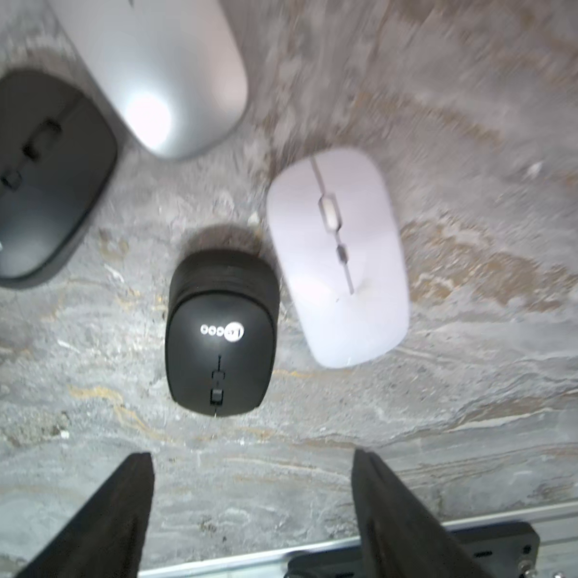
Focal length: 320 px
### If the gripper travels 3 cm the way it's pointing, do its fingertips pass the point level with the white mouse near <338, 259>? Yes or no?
no

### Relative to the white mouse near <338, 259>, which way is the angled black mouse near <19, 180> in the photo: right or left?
left

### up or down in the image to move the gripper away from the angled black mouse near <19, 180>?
down

